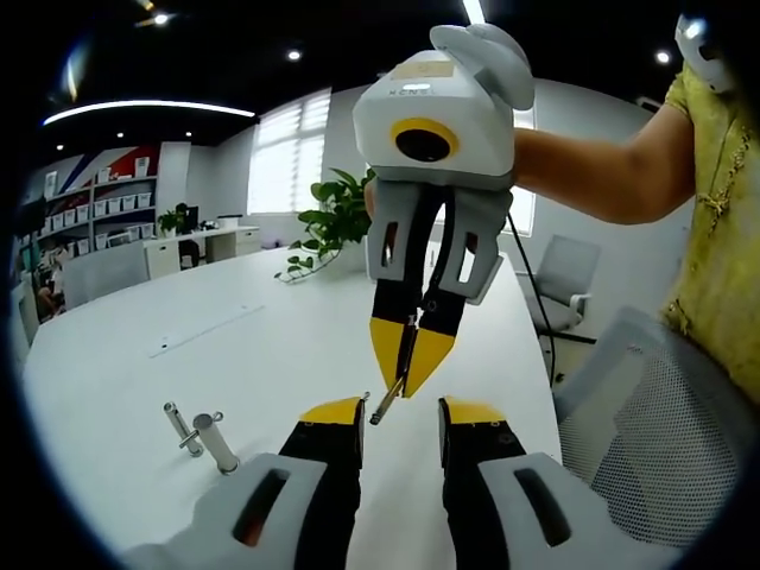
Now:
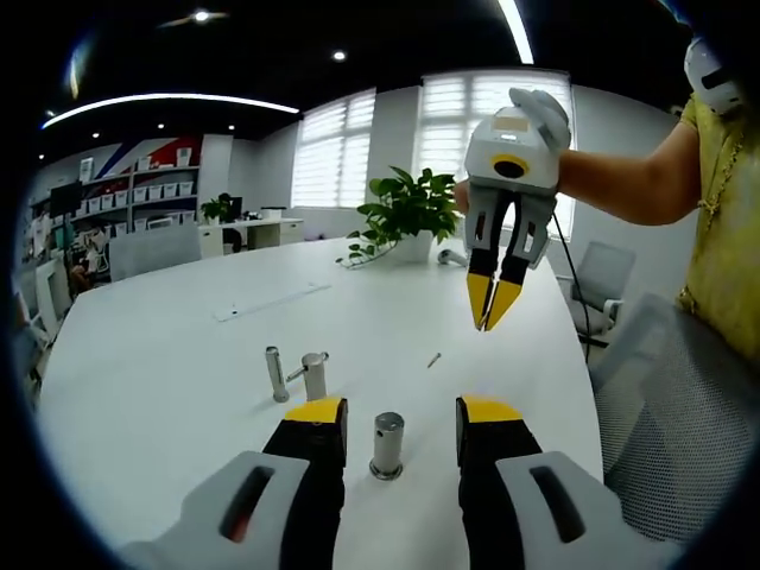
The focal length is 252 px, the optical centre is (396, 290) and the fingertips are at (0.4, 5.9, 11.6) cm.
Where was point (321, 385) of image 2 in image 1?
[220, 445]
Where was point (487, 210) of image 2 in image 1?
[400, 219]
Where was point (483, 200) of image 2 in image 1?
[395, 202]
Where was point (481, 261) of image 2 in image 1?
[390, 299]
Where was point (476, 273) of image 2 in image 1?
[383, 318]
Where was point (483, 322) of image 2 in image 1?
[399, 387]
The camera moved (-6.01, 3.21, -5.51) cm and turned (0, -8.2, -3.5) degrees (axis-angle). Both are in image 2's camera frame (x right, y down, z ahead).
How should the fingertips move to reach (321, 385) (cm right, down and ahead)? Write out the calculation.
In image 1: (220, 445)
Lens distortion: too large to triangulate
Estimated depth ~ 21.1 cm
Right of the camera ~ -6.9 cm
Down from the camera ~ 8.7 cm
From the fingertips = (right, down, depth) - fingertips = (-6.9, 8.7, 21.1) - (0.4, 5.9, 11.6) = (-7.3, 2.8, 9.5) cm
Would closing now pinch that exact spot? no
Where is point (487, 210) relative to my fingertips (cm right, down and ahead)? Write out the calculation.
In image 1: (400, 219)
Lens distortion: too large to triangulate
Estimated depth ~ 20.2 cm
Right of the camera ~ 7.9 cm
Down from the camera ~ -6.9 cm
From the fingertips = (right, down, depth) - fingertips = (7.9, -6.9, 20.2) - (0.4, 5.9, 11.6) = (7.5, -12.8, 8.6) cm
Would closing now pinch that exact spot? no
